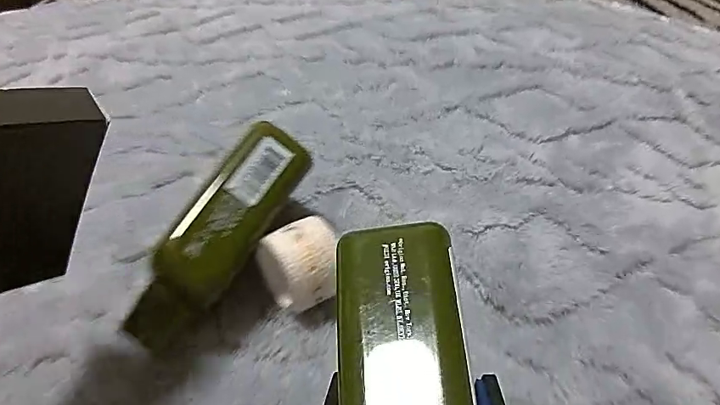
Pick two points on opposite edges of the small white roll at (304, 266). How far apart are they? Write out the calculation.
True size ≈ 3.4 cm
Endpoints: (284, 226), (322, 303)
Apparent size = √((322 − 284)² + (303 − 226)²) = 86 px
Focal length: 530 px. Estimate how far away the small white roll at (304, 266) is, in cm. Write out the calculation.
Depth = focal length × true size / apparent size = 530 × 3.4 / 86 = 21.0 cm
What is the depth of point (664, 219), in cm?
24.6
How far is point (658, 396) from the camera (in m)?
0.176
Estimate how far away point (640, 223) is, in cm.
24.3
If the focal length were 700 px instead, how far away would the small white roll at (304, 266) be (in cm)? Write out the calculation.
Depth = focal length × true size / apparent size = 700 × 3.4 / 86 = 27.7 cm
